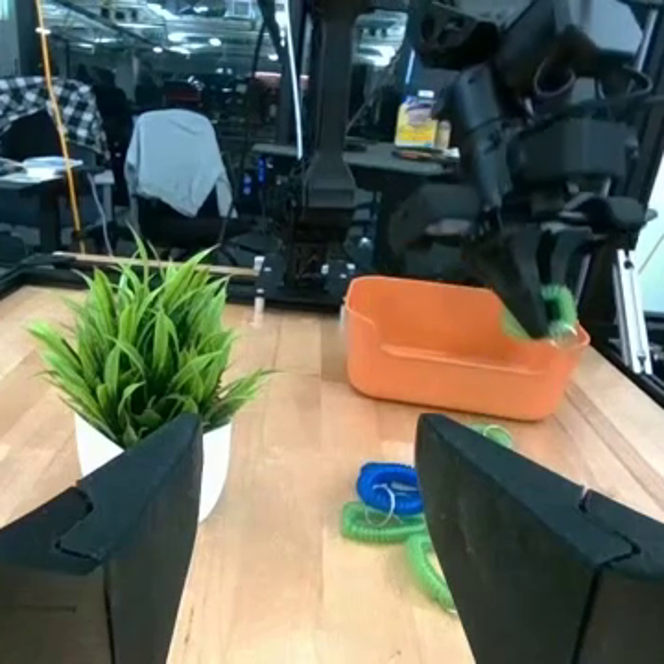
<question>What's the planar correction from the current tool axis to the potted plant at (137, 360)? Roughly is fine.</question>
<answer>Left: 3 in; down: 2 in.</answer>
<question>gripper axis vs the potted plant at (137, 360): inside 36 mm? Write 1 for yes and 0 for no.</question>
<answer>0</answer>
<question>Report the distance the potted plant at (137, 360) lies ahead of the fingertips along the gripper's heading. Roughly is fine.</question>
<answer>7 in.</answer>
